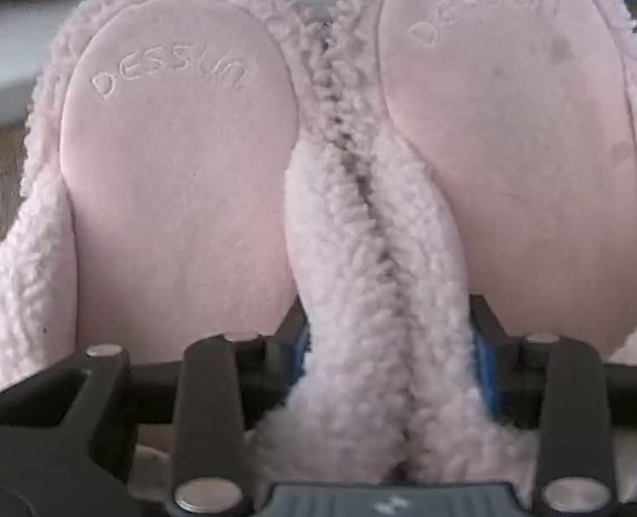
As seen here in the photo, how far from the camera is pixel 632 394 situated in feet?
0.287

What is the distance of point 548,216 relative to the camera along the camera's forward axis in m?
0.146

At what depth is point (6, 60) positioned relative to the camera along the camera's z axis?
24.4 centimetres

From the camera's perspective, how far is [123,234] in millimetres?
143

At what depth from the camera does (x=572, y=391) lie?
82mm

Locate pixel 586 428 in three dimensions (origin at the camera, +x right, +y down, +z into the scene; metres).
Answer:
(0.034, 0.023, 0.074)

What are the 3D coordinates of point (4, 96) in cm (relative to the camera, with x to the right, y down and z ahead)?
(-14.0, -6.6, 24.4)

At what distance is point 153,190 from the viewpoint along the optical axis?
0.476 feet

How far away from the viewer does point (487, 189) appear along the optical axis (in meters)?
0.147

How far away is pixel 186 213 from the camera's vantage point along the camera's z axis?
145 mm

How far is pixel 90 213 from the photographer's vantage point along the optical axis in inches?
5.67

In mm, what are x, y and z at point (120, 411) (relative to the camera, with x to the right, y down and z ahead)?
(-30, 24, 90)
